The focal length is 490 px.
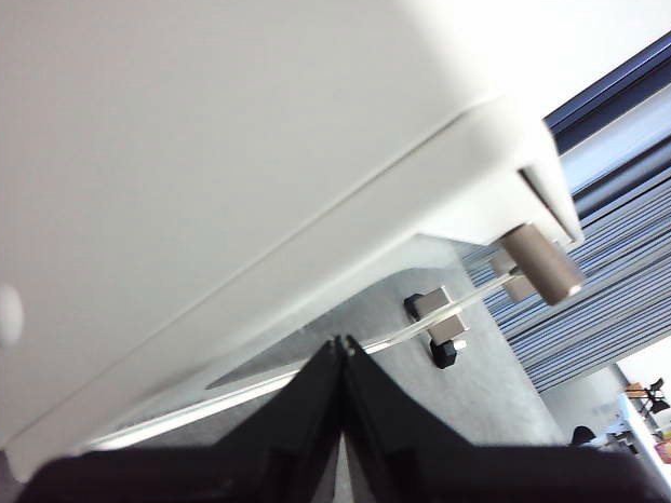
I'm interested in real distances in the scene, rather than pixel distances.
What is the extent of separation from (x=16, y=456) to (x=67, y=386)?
38mm

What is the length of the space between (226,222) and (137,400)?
59mm

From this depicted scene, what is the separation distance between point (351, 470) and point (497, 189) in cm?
7.5

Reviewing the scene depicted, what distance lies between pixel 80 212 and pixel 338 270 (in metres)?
0.083

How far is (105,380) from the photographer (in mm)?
143

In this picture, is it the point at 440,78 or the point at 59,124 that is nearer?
the point at 440,78

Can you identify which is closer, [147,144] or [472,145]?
[472,145]

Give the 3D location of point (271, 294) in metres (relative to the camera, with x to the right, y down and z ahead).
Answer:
(-0.016, 0.010, 0.120)

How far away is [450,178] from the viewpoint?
0.334 feet

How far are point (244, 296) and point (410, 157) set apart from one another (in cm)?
5.3

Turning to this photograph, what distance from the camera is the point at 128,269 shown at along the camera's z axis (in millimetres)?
138

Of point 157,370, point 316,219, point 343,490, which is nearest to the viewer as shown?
point 316,219

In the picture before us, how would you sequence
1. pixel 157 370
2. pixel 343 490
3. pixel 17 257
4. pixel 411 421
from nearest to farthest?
1. pixel 411 421
2. pixel 157 370
3. pixel 17 257
4. pixel 343 490

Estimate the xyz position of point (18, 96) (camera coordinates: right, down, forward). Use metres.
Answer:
(-0.099, -0.049, 0.156)

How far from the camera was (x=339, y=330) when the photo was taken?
0.458 meters

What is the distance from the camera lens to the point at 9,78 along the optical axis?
0.518 feet

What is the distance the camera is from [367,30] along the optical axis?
10.8cm

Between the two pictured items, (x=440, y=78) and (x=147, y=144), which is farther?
(x=147, y=144)

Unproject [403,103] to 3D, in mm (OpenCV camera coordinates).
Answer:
(14, -32, 104)

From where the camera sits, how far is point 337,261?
0.371 feet

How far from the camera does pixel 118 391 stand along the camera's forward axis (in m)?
0.142

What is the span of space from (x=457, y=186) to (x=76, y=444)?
13.6 cm

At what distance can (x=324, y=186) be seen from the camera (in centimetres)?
11.2
